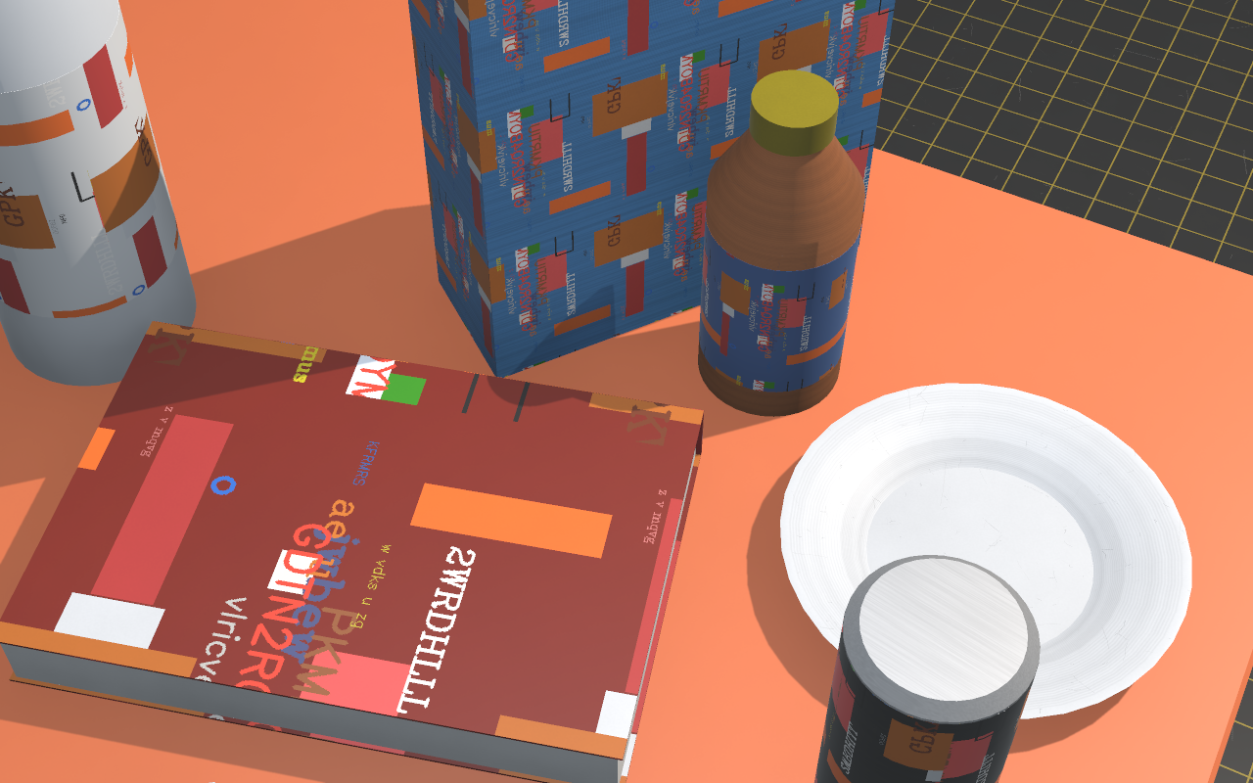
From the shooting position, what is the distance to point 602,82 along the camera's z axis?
621 mm

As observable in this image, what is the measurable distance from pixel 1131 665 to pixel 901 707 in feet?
0.574

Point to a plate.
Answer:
[1002,516]

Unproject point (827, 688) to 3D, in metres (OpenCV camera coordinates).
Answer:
(0.070, 0.103, 0.622)

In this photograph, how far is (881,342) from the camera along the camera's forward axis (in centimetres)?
72.6

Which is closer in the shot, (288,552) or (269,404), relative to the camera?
(288,552)

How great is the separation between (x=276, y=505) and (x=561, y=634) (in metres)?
0.116

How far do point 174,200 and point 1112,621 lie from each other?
42.8cm

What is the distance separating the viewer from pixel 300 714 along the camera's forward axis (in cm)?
60.1

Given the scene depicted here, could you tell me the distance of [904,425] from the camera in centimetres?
68.2

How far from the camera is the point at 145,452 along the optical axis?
654 millimetres

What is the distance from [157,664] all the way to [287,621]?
4.5 cm

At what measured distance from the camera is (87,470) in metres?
0.648

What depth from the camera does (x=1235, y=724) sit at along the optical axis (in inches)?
52.10

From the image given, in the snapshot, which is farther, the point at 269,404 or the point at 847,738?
the point at 269,404

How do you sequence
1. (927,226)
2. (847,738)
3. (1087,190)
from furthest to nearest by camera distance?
1. (1087,190)
2. (927,226)
3. (847,738)

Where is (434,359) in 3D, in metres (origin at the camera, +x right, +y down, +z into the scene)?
(-0.077, -0.013, 0.719)

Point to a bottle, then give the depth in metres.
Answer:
(779, 252), 0.631 metres

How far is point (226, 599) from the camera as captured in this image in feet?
2.011
